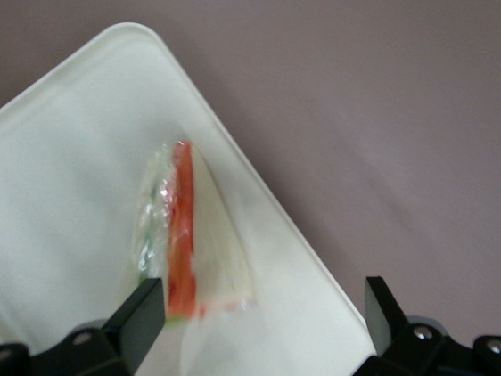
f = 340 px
- the sandwich near (189, 233) L/R of the fingertips: Left.
- fingertips to the tray near (80, 171): 0.23 meters.
- remaining stroke from the jaw tips to the sandwich near (189, 233): 0.10 meters.
